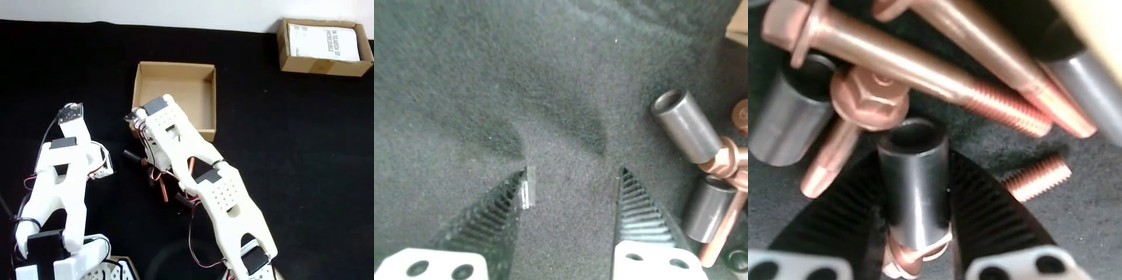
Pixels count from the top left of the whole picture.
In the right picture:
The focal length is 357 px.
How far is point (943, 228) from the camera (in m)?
0.110
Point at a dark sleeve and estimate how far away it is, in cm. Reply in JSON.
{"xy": [913, 188], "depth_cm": 9.9}
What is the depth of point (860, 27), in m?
0.077
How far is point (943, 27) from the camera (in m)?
0.075
